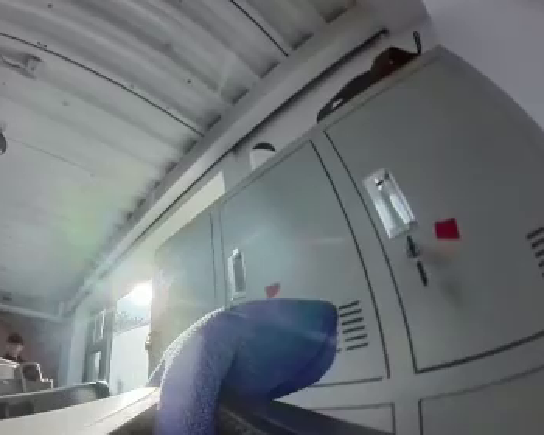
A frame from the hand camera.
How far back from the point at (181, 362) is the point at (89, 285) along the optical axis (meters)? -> 2.41m.
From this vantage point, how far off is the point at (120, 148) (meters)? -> 1.46m.
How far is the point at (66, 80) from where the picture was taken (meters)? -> 0.99m.
